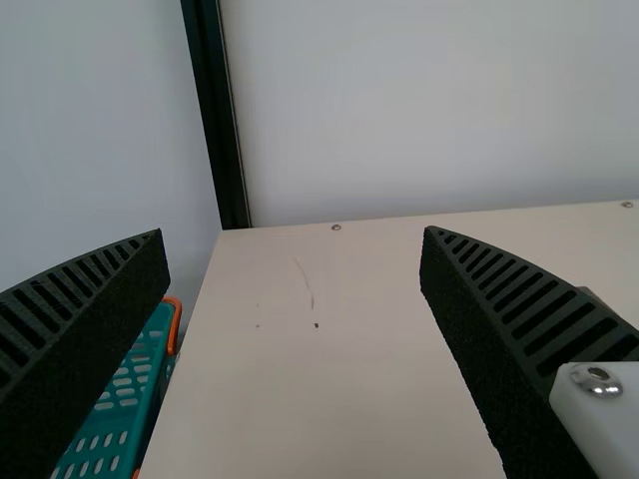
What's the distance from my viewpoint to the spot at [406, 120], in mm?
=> 556 mm
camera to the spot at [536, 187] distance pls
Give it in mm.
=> 623 mm
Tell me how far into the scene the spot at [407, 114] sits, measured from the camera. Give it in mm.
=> 552 mm
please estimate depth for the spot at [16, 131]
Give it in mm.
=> 530 mm
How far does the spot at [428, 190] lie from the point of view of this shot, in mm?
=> 613 mm
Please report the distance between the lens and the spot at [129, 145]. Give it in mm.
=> 550 mm
